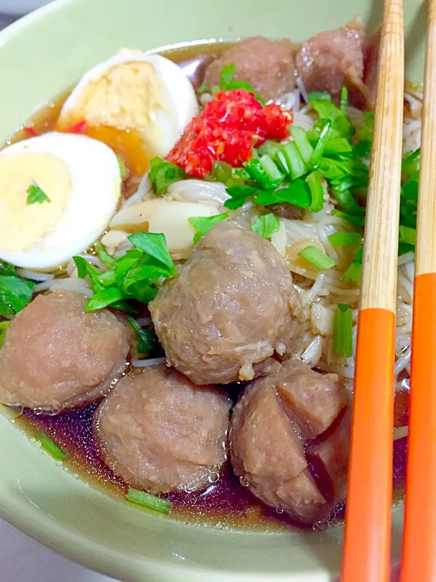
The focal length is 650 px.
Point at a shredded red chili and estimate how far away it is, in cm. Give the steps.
Pixel: (228, 131)
Edges: (169, 160), (280, 107)
Span in pixels = sqrt((280 - 169)^2 + (160 - 107)^2) = 123 px
Real span ≈ 3.8 cm
Depth = focal length * real span / span in pixels = 650 * 3.8 / 123 = 20.1 cm
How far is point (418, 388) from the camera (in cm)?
14.6
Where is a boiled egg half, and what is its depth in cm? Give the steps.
Pixel: (132, 105)
Edges: (62, 108), (197, 105)
Span in pixels = sqrt((197 - 62)^2 + (108 - 105)^2) = 135 px
Real span ≈ 4.6 cm
Depth = focal length * real span / span in pixels = 650 * 4.6 / 135 = 22.1 cm
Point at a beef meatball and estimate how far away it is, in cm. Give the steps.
Pixel: (285, 438)
Edges: (287, 361), (295, 519)
Span in pixels = sqrt((295 - 287)^2 + (519 - 361)^2) = 158 px
Real span ≈ 3.8 cm
Depth = focal length * real span / span in pixels = 650 * 3.8 / 158 = 15.6 cm
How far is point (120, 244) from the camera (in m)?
0.201
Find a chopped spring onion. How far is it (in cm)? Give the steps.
Pixel: (343, 331)
Edges: (343, 303), (343, 357)
Span in pixels = 357 - 303 = 54 px
Real span ≈ 1.5 cm
Depth = focal length * real span / span in pixels = 650 * 1.5 / 54 = 18.1 cm
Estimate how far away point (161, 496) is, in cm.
17.5
